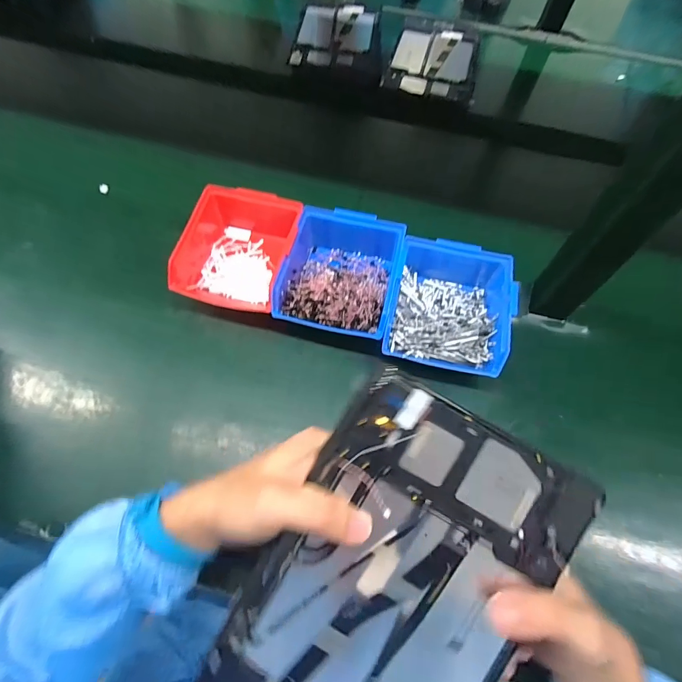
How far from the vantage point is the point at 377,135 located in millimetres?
733

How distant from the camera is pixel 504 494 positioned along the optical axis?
0.23 meters

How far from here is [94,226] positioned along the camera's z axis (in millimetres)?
531

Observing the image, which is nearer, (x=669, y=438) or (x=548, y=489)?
(x=548, y=489)

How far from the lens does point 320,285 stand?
0.43 metres

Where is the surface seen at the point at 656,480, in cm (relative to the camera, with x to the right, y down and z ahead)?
(31.5, 13.9, 38.7)

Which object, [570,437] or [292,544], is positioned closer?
[292,544]

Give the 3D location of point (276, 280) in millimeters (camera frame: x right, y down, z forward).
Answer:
(-67, -64, 407)

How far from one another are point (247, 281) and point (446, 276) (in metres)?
0.24

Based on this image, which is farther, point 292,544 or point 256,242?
point 256,242

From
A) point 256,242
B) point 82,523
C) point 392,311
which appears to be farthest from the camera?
point 256,242

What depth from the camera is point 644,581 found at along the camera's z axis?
1.131ft

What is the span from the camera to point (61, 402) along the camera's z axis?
404 millimetres

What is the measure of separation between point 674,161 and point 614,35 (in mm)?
1201

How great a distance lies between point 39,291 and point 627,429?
0.70 meters

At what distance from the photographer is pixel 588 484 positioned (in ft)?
0.73

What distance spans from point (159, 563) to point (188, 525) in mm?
37

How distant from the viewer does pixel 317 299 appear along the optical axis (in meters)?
0.42

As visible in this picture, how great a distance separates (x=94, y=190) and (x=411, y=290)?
45.4 cm

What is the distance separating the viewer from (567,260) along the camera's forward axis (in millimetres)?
394

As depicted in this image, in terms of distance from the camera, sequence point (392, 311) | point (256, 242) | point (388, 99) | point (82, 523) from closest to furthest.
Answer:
point (82, 523), point (392, 311), point (256, 242), point (388, 99)

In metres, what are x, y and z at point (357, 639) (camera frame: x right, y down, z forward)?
(0.010, 0.178, 0.230)

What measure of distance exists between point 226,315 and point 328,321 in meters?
0.13
